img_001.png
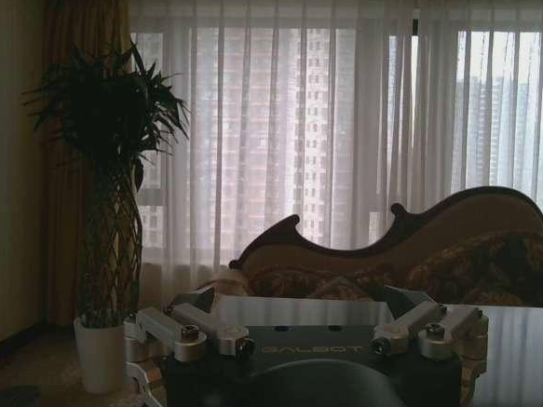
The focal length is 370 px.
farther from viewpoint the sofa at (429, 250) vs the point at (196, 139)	the point at (196, 139)
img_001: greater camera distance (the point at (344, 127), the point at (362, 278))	the point at (344, 127)
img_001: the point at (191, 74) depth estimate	2.53 metres
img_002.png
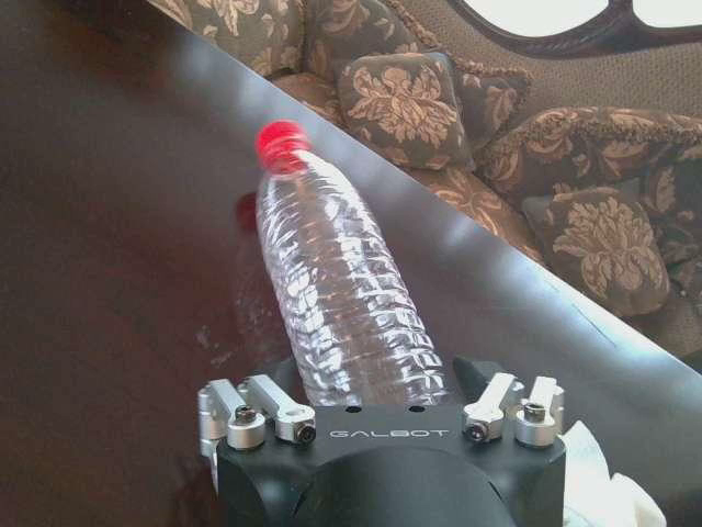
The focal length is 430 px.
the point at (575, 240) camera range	1.10 metres
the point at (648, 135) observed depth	1.13 metres
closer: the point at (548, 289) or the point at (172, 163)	the point at (172, 163)
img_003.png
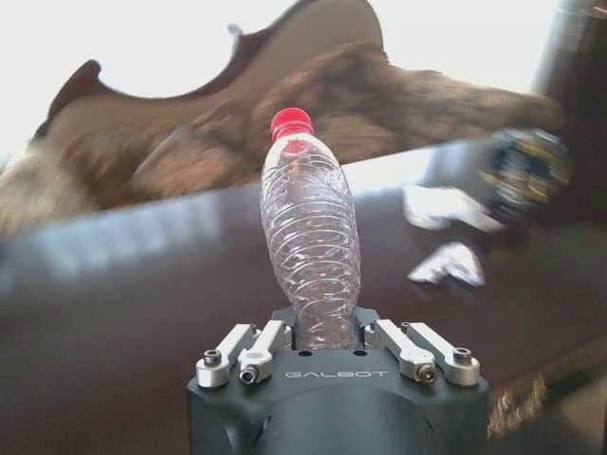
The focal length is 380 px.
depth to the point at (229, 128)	1.49 metres
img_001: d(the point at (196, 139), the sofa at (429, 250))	1.65 metres
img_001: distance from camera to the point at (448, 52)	2.47 metres
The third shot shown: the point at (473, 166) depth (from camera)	0.63 metres
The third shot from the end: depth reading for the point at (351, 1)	2.46 metres
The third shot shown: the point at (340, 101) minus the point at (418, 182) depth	0.95 metres
